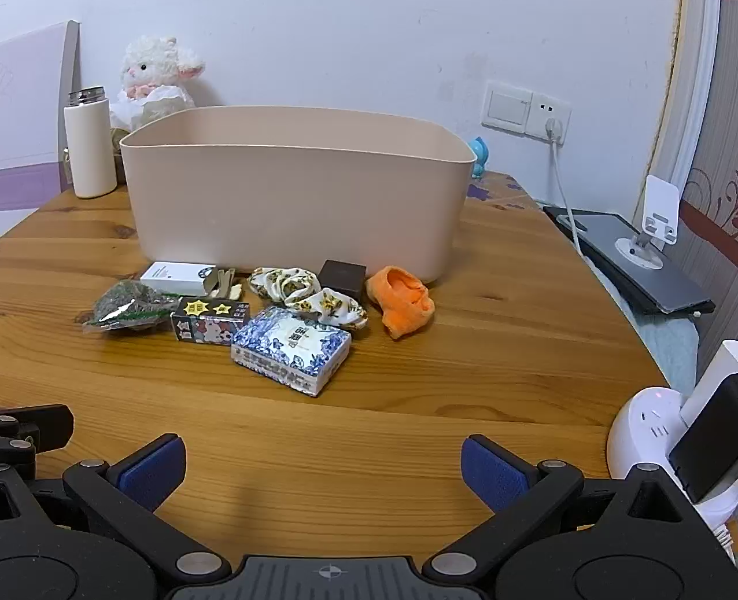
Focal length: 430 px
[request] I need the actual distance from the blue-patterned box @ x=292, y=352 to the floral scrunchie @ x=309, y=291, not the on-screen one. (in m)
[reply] 0.042 meters
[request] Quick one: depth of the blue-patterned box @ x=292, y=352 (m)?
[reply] 0.256 meters
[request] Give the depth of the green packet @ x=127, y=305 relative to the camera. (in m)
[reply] 0.265 meters
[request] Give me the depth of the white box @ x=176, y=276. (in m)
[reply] 0.322 meters
